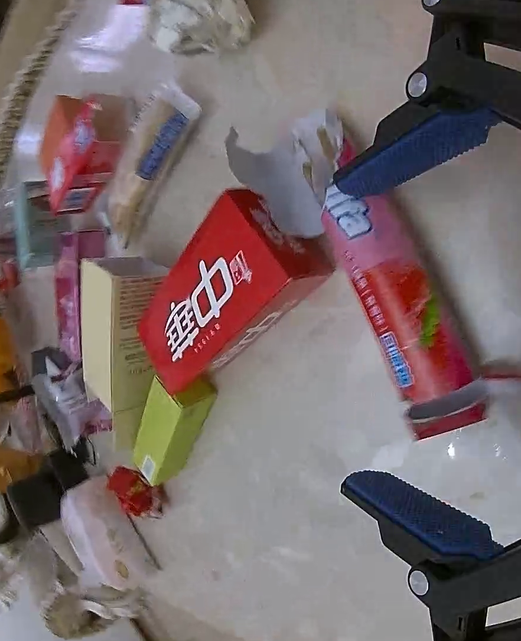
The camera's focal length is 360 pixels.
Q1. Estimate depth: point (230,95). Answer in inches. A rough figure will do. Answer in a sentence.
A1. Point (230,95) lies at roughly 7 in from the camera.

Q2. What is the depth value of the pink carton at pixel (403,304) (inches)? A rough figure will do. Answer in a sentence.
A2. From where the picture was taken, the pink carton at pixel (403,304) is about 4 in away.

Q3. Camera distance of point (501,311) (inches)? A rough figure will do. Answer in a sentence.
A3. Looking through the camera, point (501,311) is about 4 in away.

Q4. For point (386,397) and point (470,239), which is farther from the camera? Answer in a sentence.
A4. In terms of distance to the camera, between point (386,397) and point (470,239) the larger belongs to point (386,397).

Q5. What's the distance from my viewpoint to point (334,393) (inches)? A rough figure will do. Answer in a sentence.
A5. Point (334,393) appears at a camera distance of 6 in.

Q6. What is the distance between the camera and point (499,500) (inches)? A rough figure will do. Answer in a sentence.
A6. The picture puts point (499,500) at a depth of 4 in.

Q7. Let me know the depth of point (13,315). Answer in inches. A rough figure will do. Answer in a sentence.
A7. Point (13,315) is at a depth of 19 in.

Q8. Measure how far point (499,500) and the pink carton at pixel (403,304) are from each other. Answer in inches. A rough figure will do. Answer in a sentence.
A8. The pink carton at pixel (403,304) lies at a distance from point (499,500) of about 4 in.

